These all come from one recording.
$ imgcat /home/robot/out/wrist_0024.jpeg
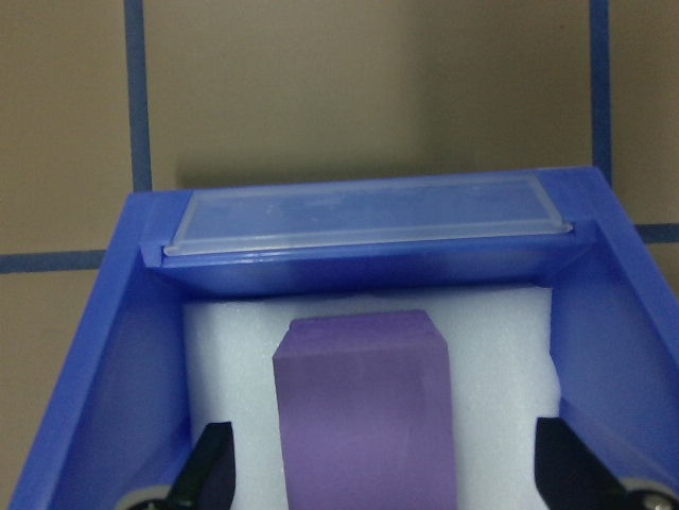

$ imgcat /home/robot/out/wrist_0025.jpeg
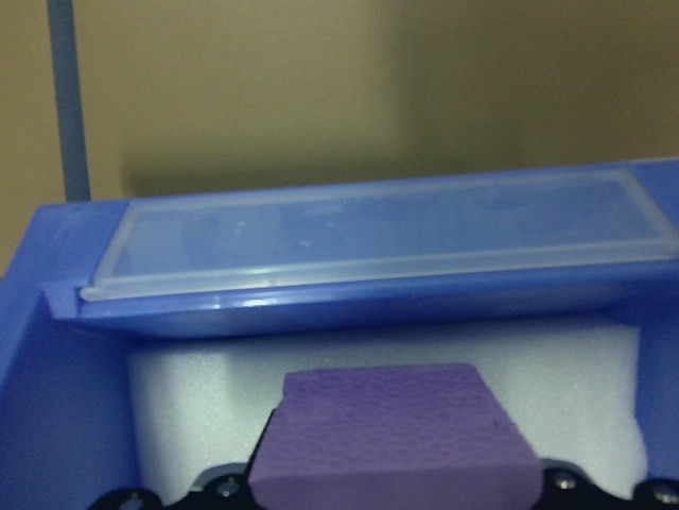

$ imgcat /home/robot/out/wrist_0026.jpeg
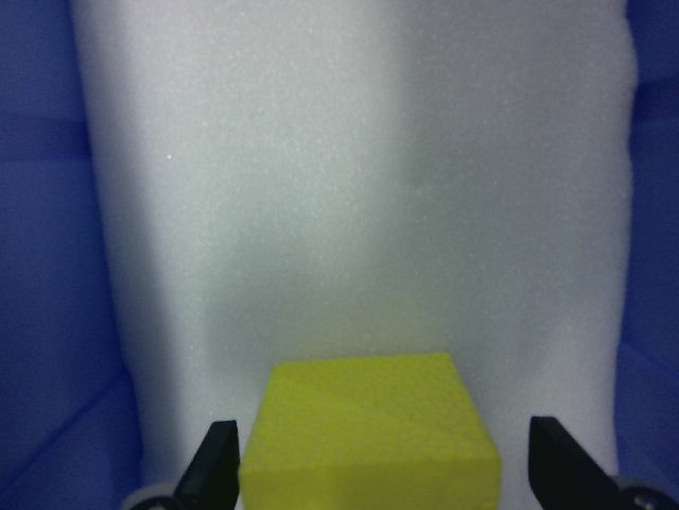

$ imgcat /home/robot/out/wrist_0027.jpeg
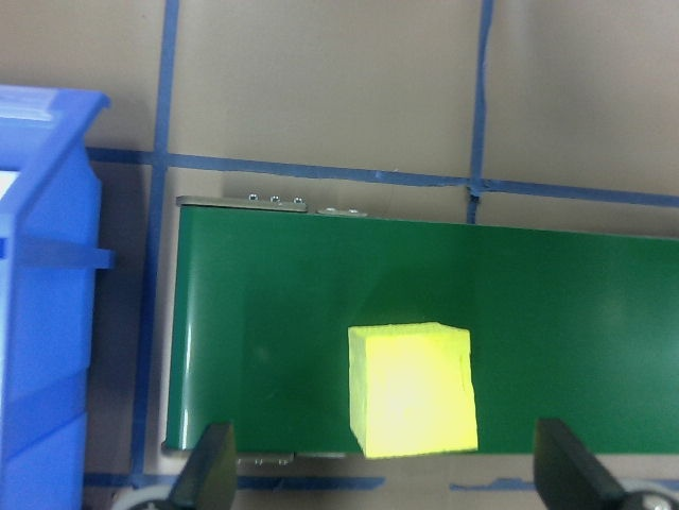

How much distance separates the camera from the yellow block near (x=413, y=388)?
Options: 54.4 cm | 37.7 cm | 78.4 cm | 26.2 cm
26.2 cm
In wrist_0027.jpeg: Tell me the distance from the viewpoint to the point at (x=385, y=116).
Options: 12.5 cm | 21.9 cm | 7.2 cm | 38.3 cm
38.3 cm
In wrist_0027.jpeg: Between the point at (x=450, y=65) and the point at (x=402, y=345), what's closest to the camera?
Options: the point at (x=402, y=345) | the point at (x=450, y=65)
the point at (x=402, y=345)
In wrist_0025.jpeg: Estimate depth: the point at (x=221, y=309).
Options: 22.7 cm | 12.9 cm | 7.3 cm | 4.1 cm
12.9 cm
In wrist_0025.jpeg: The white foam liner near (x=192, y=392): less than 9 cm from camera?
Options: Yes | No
No
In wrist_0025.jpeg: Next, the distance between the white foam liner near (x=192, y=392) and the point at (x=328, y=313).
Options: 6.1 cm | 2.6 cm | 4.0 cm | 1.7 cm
6.1 cm
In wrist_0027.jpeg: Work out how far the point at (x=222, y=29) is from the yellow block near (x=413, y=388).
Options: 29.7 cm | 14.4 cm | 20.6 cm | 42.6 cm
29.7 cm
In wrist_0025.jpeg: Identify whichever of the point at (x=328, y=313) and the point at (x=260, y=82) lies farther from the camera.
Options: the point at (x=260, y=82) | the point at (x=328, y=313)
the point at (x=260, y=82)
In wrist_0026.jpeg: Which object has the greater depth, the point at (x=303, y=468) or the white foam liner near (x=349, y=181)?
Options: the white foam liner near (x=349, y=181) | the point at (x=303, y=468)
the white foam liner near (x=349, y=181)
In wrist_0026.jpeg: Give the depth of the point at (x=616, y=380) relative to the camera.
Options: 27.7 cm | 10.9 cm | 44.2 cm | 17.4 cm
17.4 cm
